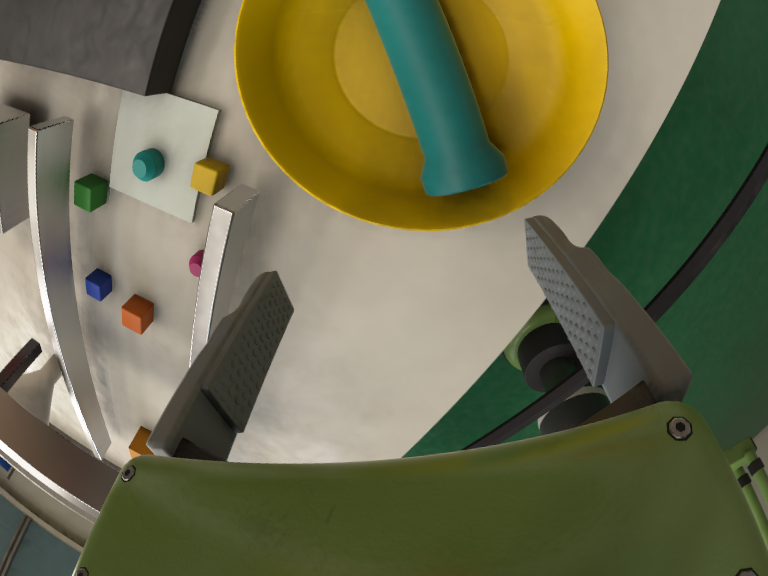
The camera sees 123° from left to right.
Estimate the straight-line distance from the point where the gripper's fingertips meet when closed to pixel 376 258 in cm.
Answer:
14.2

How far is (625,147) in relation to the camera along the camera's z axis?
219 mm

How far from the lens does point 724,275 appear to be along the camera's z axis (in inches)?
42.97

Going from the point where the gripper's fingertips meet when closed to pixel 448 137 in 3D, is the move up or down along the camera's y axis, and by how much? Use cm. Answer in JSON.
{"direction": "up", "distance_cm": 7.1}

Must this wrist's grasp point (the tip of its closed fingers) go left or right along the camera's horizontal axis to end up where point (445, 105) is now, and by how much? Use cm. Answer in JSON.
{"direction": "right", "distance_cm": 2.5}

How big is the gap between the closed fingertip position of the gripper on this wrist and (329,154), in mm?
119

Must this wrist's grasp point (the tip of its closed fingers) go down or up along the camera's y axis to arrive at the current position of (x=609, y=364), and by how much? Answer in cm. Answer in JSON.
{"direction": "down", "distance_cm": 2.8}

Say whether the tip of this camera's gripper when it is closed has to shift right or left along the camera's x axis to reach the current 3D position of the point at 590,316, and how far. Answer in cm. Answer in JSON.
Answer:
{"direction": "right", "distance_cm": 4.5}

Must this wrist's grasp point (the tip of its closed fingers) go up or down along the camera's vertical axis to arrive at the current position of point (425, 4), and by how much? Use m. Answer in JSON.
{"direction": "up", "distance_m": 0.142}

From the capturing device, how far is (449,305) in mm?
306

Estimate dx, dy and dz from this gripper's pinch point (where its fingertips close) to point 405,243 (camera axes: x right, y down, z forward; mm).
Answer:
(10, -26, 132)

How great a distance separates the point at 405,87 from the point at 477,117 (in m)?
0.043

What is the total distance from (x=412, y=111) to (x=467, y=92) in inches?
1.28

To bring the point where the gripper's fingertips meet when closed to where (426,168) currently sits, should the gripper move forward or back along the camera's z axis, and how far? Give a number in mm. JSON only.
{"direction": "forward", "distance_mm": 48}

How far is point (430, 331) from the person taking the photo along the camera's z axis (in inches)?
12.69

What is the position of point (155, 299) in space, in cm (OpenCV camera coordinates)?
(-24.2, 1.2, 32.5)

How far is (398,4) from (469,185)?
0.353 ft

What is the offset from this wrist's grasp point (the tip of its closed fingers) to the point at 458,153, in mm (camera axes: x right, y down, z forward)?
(33, -63, 32)

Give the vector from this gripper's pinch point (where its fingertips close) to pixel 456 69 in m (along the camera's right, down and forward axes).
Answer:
(0.032, -0.108, 0.017)

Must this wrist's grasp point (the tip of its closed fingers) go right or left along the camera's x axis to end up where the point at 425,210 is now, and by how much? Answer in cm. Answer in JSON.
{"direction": "right", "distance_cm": 1.9}
